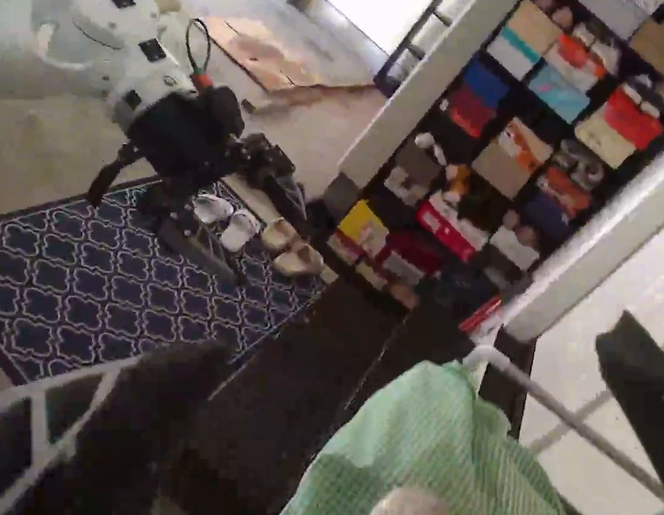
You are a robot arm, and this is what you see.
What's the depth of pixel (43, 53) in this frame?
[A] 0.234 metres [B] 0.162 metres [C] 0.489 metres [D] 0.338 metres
C
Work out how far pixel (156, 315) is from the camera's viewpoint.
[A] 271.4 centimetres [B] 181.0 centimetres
B
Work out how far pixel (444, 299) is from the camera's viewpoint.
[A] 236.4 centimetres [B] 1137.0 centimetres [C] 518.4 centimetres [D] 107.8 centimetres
A
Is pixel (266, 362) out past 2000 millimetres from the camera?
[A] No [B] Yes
A
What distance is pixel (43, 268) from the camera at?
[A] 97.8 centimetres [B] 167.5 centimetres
B
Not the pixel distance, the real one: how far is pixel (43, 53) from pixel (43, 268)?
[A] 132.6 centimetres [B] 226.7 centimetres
A
